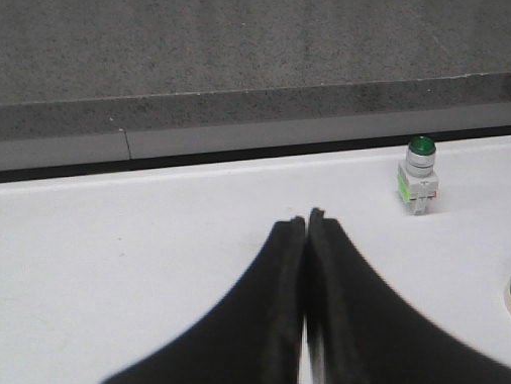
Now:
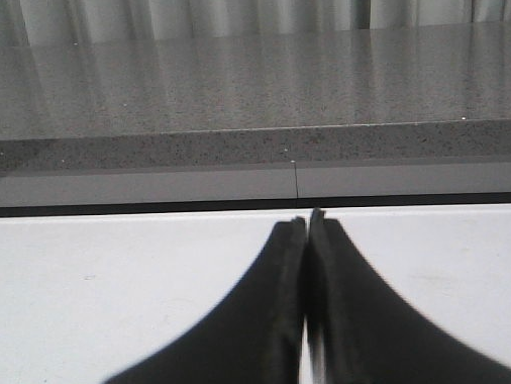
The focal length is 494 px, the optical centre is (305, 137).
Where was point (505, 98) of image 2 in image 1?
[330, 54]
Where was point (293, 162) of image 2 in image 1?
[121, 130]
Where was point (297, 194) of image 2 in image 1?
[129, 156]
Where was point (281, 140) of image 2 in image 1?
[105, 111]
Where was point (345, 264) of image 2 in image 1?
on the gripper
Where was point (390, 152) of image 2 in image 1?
[221, 117]
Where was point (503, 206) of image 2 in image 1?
[325, 157]
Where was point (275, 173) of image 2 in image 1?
[102, 139]
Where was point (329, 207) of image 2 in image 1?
[165, 166]
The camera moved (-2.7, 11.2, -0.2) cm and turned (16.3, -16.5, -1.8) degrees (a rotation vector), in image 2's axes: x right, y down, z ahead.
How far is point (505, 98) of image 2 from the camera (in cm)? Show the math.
Match in image 1: (330, 54)
Lens distortion: small
Corrected for the turn = (330, 54) rotated by (-16.3, 16.5, 1.8) degrees = (480, 199)
Parallax in y = 199 - 98 = 101 px
Pixels from centre = 199 - 137 = 62 px
Depth = (focal length × move down - pixels from centre × move ahead) / parallax = (494 × 11.2 - 62 × (-0.2)) / 101 = (5532.8 - (-12.4)) / 101 = 5545.2 / 101 = 54.9 cm
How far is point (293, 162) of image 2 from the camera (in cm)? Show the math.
Match in image 1: (121, 130)
Lens distortion: small
Corrected for the turn = (121, 130) rotated by (-16.3, 16.5, 1.8) degrees = (266, 267)
Parallax in y = 267 - 162 = 105 px
Pixels from centre = 267 - 137 = 130 px
Depth = (focal length × move down - pixels from centre × move ahead) / parallax = (494 × 11.2 - 130 × (-0.2)) / 105 = (5532.8 - (-26)) / 105 = 5558.8 / 105 = 52.9 cm
